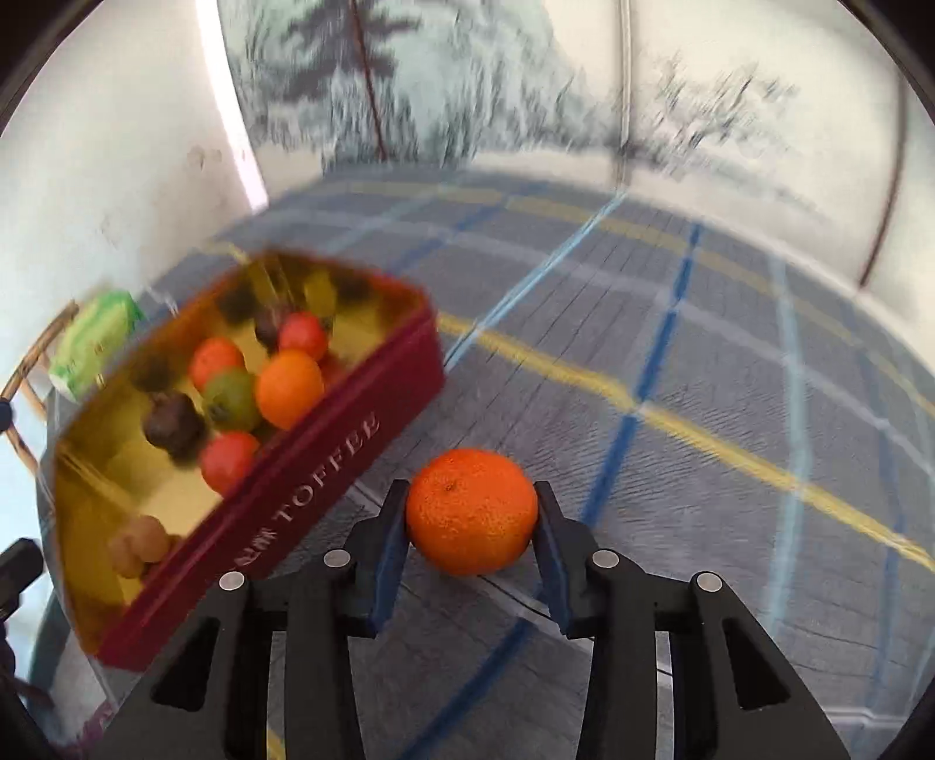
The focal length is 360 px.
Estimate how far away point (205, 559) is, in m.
0.091
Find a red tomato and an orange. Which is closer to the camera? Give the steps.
Red tomato: pixel (303, 334), depth ≈ 18.7 cm
Orange: pixel (472, 505), depth ≈ 9.5 cm
Compare the depths: 9.5 < 18.7
Closer to the camera: orange
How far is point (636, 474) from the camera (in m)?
0.144
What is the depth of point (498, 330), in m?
0.212
